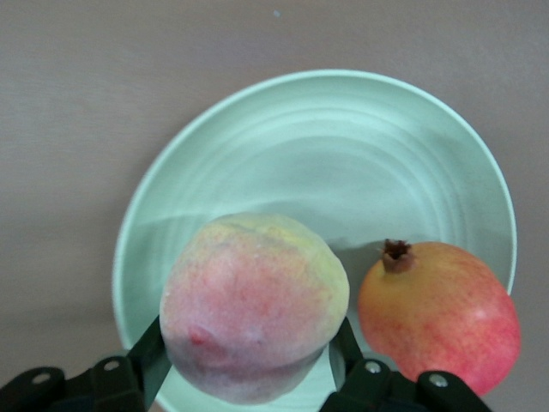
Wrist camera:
How far into the scene is the surface at <334, 348>, counting from the camera (inches)? No need to be exact. Say it as you would aloud. -> five inches
How far away does the surface at <480, 282> sit from the point where this was shot (inches)? No need to be exact. Say it as you would aloud. -> six inches
How far away from the viewer does the surface at <162, 170> sit (inches)? No need to be exact. Say it as you would aloud. -> six inches
Q: distance between the surface at <244, 354> and the surface at <162, 170> (inches)? No need to be exact. Say it as you would aloud. -> four inches
Estimate the true distance between the surface at <252, 172> and the surface at <350, 272>. Measure in inches. No need to be exact. Say it as you would aloud. -> three inches
Is the surface at <244, 354> more remote from the camera than the surface at <115, 128>? Answer yes or no. -> no
